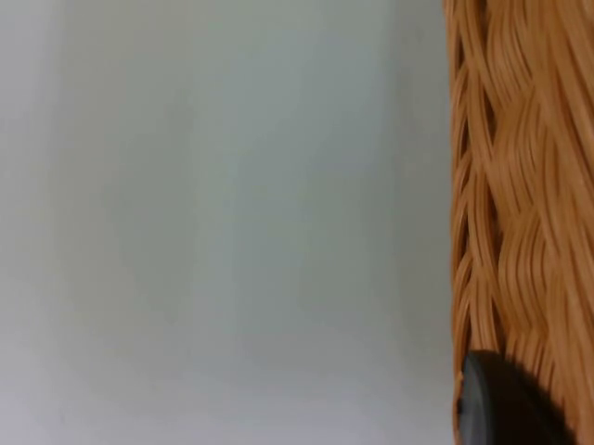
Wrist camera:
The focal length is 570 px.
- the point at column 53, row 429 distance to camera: 0.251 meters
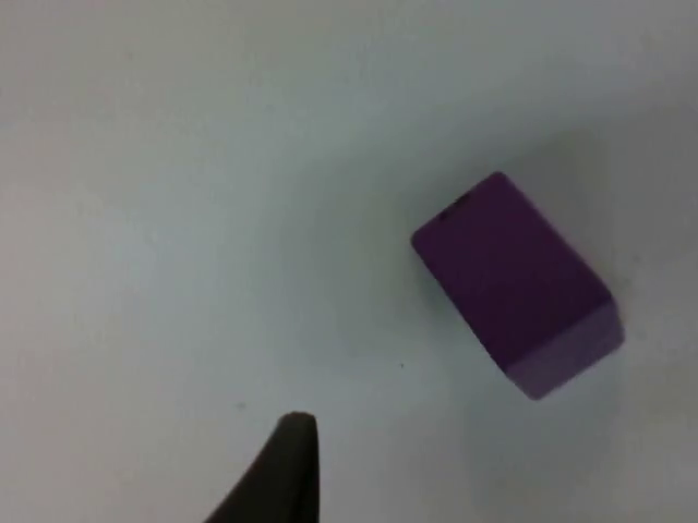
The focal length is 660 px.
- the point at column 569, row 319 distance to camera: 0.148 meters
